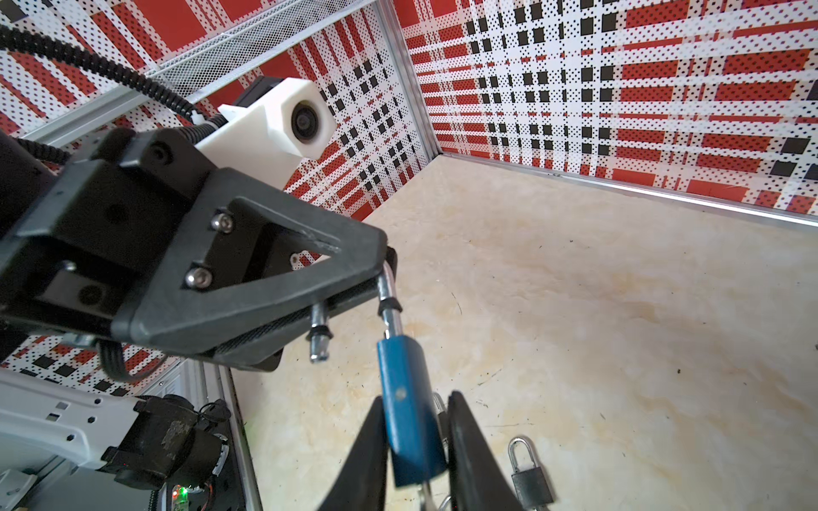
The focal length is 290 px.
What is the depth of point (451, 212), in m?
0.65
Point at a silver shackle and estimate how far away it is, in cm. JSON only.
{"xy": [393, 325], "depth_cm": 8.8}
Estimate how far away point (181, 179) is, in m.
0.11
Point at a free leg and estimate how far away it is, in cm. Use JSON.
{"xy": [320, 337], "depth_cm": 9.6}
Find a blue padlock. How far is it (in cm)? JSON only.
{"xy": [401, 371], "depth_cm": 8.0}
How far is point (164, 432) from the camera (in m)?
0.35
